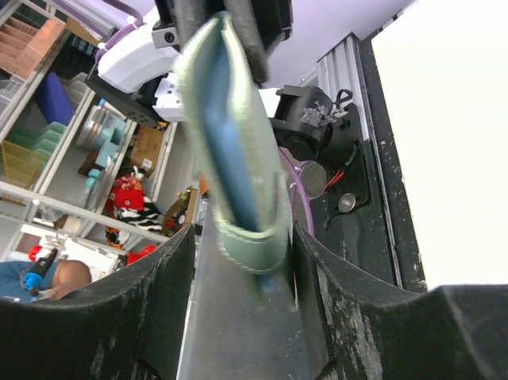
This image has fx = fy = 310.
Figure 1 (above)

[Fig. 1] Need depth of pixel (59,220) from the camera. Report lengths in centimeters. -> 202.5 cm
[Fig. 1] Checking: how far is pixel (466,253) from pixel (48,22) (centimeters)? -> 264.2 cm
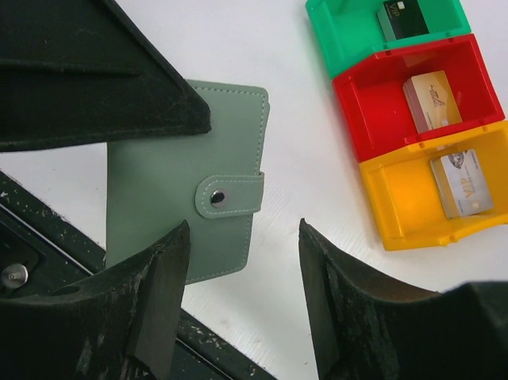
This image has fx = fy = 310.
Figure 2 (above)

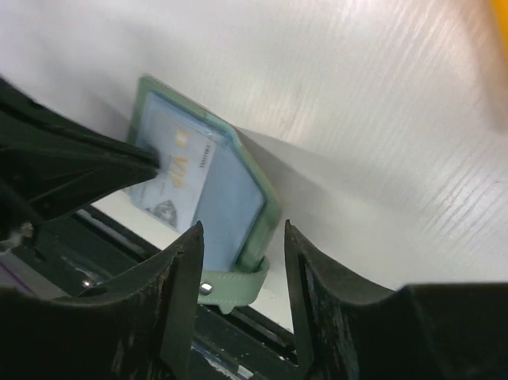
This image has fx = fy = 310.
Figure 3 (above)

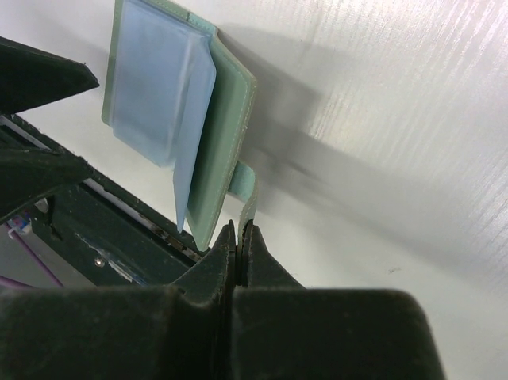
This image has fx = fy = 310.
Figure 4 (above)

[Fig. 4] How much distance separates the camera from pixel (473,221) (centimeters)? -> 14.8 cm
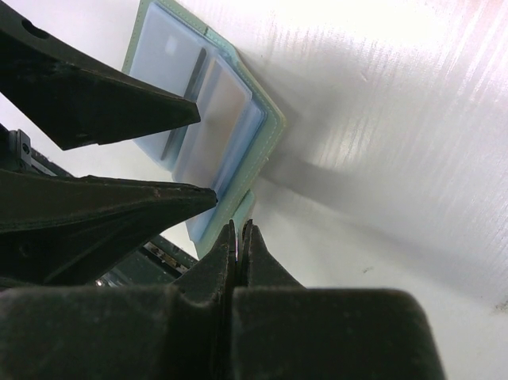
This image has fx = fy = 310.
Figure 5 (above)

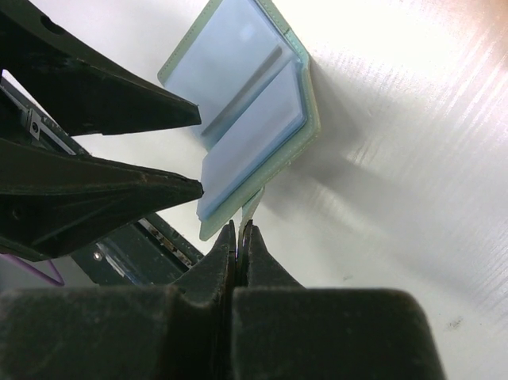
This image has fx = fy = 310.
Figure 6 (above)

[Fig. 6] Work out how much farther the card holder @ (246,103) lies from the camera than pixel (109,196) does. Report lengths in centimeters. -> 7.2 cm
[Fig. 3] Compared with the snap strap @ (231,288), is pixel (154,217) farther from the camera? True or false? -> True
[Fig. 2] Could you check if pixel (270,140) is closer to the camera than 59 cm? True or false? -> True
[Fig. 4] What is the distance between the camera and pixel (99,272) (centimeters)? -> 35.2 cm
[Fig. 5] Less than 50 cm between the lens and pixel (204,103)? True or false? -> True
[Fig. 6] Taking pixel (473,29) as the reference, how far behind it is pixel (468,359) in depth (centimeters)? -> 2.9 cm
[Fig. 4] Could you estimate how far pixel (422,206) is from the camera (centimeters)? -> 15.7 cm
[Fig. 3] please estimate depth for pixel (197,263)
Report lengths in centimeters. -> 12.8 cm
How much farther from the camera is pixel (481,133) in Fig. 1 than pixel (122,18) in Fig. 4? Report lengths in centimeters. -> 14.2 cm
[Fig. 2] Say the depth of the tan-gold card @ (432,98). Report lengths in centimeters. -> 43.3 cm
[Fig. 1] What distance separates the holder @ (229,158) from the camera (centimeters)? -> 9.6 cm
